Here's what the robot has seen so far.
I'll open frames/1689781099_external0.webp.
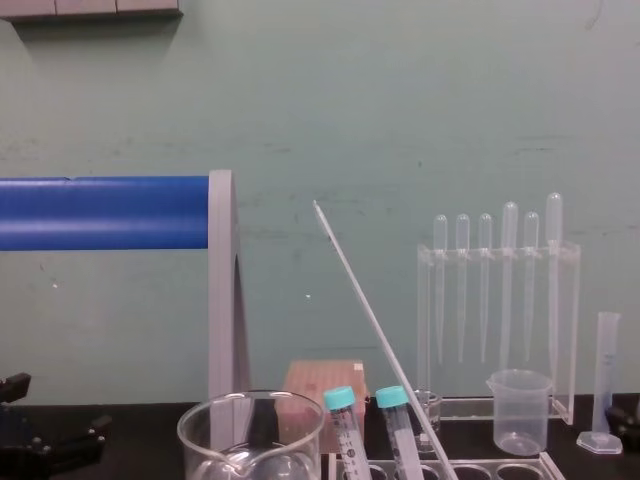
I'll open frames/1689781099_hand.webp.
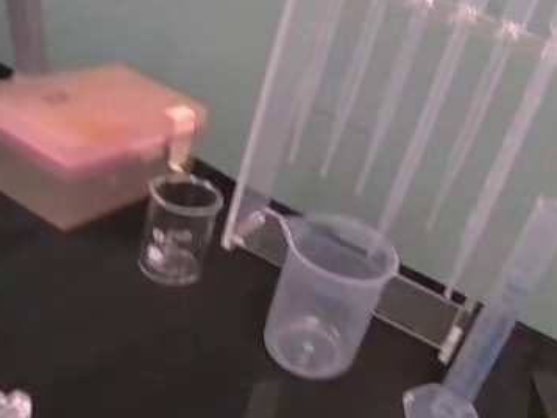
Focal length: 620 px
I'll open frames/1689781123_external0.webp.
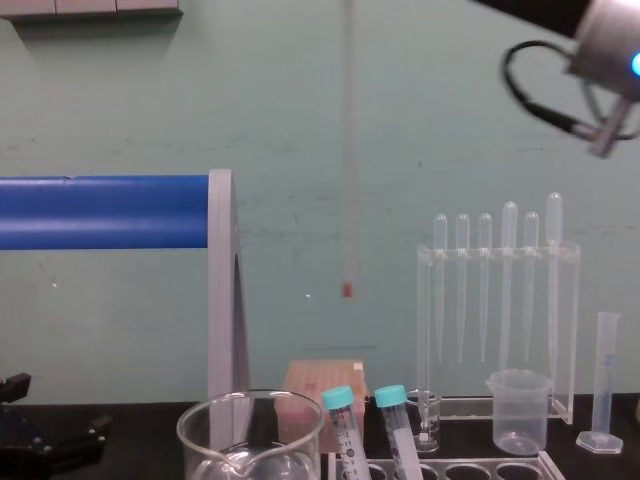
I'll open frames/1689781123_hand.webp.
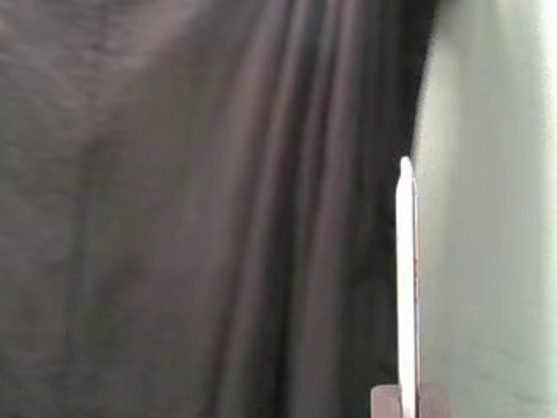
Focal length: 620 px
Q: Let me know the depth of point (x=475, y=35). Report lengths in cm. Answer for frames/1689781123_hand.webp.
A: 123.7
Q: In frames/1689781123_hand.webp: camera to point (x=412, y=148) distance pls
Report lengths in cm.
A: 118.9
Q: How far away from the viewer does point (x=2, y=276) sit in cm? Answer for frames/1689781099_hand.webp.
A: 33.1
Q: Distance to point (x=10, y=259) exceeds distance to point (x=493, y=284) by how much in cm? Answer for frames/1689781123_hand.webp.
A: 23.0
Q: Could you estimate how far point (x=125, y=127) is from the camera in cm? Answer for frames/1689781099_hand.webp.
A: 37.9
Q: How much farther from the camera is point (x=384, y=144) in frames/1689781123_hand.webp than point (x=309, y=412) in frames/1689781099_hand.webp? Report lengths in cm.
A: 79.5
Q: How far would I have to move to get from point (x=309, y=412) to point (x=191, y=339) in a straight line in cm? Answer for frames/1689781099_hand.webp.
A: 7.0
